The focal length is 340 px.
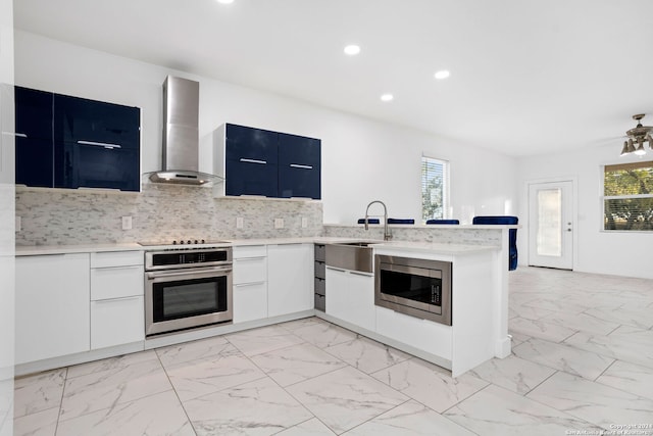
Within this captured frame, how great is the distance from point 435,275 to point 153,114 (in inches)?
121

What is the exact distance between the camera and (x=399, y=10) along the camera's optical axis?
102 inches

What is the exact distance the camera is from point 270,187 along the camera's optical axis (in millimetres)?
3791

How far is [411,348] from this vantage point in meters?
2.69

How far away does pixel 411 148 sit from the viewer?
5.89 meters

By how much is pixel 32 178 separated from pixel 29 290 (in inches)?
33.5

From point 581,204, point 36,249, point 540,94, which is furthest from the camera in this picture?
point 581,204

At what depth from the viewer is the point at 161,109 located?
3484mm

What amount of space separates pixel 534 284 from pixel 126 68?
652 cm

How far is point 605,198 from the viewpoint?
273 inches

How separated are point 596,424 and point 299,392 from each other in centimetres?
163

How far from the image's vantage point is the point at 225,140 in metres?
3.47

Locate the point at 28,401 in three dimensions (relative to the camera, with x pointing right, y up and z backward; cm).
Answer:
(-179, -110, -204)

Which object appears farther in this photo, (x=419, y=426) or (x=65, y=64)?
(x=65, y=64)

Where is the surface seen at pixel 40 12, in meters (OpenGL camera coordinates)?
(-2.18, 1.56, -2.60)

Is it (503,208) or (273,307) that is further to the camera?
(503,208)

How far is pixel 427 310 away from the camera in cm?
253

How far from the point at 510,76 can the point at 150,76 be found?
3790 millimetres

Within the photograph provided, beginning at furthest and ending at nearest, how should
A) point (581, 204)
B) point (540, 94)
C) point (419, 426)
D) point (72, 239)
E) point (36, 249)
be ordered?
1. point (581, 204)
2. point (540, 94)
3. point (72, 239)
4. point (36, 249)
5. point (419, 426)

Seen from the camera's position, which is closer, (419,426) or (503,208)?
(419,426)

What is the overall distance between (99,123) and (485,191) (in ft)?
22.6

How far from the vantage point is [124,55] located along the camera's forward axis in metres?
3.27

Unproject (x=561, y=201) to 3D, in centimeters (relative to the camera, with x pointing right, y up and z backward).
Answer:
(522, 36, -756)
